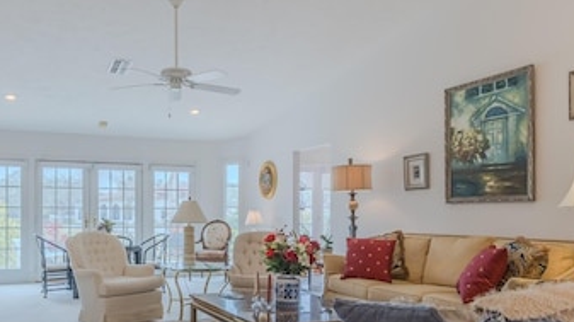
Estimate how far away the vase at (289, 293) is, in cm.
390.2
